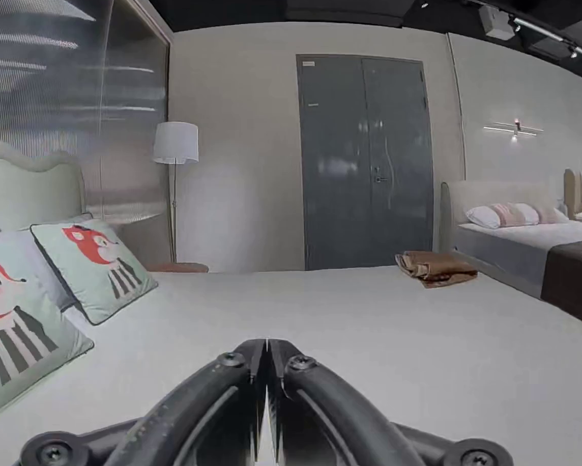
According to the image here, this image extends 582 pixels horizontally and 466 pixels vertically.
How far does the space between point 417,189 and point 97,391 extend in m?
3.172

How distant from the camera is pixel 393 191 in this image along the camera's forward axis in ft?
9.659

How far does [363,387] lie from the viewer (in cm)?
51.2

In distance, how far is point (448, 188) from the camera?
2794 mm

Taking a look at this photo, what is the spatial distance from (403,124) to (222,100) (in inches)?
76.36

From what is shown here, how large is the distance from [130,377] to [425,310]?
0.838 meters

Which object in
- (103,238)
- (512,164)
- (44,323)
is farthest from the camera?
(512,164)

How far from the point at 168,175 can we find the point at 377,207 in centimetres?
220.7

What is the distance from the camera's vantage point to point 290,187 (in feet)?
9.462

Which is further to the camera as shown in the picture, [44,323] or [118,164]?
[118,164]

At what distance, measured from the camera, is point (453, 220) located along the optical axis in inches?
109.31

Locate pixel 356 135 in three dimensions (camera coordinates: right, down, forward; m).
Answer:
(0.691, -1.003, 2.840)

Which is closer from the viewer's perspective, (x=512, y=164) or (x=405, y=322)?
(x=405, y=322)

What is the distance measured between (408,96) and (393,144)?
59.8cm

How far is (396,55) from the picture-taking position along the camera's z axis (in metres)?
2.716

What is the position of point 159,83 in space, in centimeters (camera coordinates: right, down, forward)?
(-132.4, -152.2, 249.5)

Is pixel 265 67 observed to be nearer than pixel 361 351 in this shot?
No

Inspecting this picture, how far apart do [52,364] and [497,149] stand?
4.125 metres

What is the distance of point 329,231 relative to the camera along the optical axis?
2976 millimetres

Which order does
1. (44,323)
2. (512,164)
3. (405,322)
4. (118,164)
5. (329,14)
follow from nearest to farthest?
(44,323) < (405,322) < (118,164) < (329,14) < (512,164)

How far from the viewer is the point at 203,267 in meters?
1.923

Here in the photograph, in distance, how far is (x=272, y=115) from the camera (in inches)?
109.19

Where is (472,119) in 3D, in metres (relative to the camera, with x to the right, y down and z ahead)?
(2.167, -1.300, 2.836)
